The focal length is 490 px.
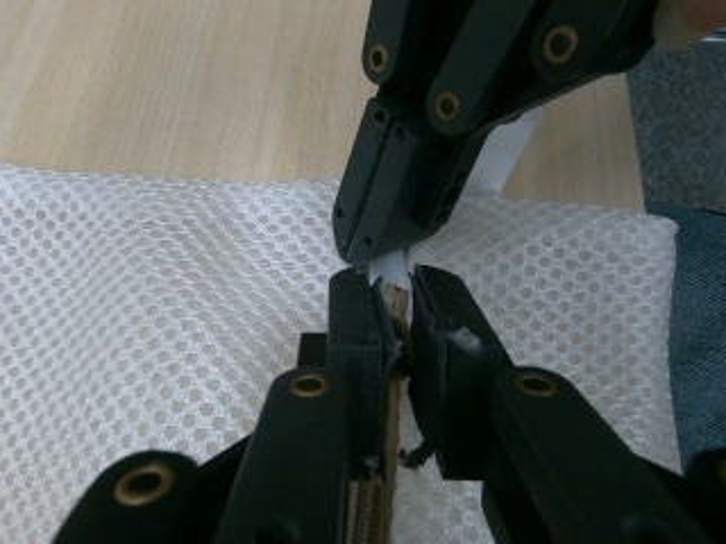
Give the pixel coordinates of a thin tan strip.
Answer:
(393, 307)

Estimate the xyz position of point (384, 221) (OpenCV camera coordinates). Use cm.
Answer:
(0.5, -1.1, 10.6)

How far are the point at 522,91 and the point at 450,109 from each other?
0.01 meters

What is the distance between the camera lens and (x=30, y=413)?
0.367ft

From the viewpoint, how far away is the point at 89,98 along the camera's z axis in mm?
154

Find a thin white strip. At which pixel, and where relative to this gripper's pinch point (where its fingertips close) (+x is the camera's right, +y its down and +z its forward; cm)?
(504, 155), offset (2.9, -3.6, 1.4)

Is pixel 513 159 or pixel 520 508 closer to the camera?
pixel 520 508

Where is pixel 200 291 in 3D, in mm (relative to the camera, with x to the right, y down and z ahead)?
(-41, 5, 122)

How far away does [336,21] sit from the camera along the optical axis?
168mm

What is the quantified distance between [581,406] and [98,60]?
17.6 cm

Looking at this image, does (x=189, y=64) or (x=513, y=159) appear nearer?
(x=513, y=159)

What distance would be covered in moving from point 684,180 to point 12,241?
3.209ft

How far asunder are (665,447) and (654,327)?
2.6 centimetres

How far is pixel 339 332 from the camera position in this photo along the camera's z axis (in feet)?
0.25

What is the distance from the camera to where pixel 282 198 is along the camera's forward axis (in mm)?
132

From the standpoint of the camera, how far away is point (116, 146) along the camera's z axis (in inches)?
5.78

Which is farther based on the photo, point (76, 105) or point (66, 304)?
point (76, 105)

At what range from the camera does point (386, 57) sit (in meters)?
0.09

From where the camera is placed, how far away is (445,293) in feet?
0.28
